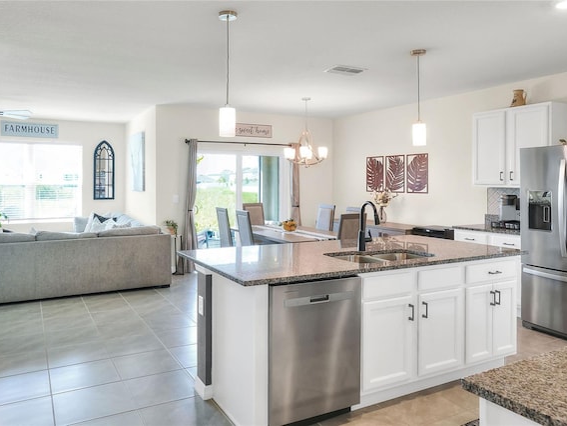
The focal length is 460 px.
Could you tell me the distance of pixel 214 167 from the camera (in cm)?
776

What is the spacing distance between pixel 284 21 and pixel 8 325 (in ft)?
12.7

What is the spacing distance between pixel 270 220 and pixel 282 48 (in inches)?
179

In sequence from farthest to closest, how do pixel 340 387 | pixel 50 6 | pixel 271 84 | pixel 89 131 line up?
1. pixel 89 131
2. pixel 271 84
3. pixel 50 6
4. pixel 340 387

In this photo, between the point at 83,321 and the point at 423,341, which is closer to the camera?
the point at 423,341

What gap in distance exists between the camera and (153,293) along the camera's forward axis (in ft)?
19.4

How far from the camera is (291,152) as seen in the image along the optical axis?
6567 mm

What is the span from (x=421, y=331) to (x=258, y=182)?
5.54 m

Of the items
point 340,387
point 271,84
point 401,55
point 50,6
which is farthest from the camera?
point 271,84

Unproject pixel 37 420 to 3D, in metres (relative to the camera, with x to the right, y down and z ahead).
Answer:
(-1.45, 1.22, 2.71)

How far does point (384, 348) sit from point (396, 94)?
4.12m

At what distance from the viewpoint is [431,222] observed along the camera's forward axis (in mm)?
6513

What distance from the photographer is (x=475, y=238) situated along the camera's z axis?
5075 millimetres

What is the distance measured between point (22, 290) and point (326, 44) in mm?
4344

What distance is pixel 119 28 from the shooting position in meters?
3.62

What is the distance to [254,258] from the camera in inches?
120

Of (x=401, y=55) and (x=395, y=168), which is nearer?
(x=401, y=55)

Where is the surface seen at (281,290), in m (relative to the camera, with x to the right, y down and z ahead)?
(-0.01, 0.41, 2.46)

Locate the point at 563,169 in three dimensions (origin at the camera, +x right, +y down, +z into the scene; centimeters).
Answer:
(247, -38, 408)

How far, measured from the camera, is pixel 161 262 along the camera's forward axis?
242 inches

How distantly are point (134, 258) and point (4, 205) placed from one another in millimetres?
4060

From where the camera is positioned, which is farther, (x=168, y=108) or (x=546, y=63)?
(x=168, y=108)

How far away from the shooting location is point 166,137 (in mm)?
7109
